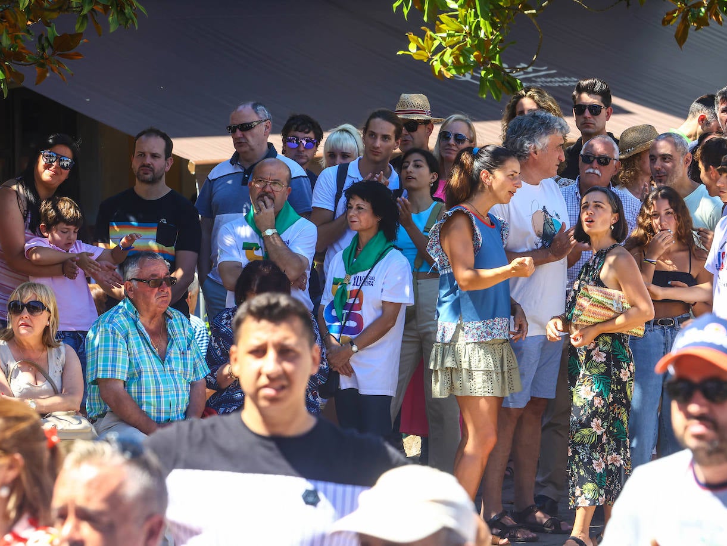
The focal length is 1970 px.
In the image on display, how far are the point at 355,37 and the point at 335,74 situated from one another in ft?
3.65

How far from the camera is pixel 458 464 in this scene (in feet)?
29.7

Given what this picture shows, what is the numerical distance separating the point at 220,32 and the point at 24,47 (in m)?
5.42

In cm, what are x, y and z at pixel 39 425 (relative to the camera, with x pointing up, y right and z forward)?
(-42, -90, 546)

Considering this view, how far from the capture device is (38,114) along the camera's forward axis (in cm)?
2133

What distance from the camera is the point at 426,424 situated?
11109mm

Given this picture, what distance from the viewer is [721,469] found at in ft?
14.1

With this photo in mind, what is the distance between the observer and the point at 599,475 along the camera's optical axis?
353 inches

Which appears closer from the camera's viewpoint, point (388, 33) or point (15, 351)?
point (15, 351)

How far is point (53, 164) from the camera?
10526mm

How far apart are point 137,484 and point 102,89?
32.6 feet

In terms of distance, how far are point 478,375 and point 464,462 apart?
0.40 meters

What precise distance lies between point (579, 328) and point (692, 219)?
153 centimetres

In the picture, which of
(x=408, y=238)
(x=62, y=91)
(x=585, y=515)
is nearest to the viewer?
(x=585, y=515)

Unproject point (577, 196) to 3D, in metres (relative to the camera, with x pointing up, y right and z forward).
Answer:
(0.43, 1.20, 11.05)

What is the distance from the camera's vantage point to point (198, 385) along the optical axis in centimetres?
942

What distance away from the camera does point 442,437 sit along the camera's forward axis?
34.7 ft

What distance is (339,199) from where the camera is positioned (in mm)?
11328

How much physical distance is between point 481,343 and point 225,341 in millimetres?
1359

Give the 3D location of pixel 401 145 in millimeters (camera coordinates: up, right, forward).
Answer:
(808, 242, 12515)

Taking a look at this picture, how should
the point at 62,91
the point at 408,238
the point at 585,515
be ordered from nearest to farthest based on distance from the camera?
the point at 585,515, the point at 408,238, the point at 62,91

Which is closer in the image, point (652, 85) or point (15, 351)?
point (15, 351)
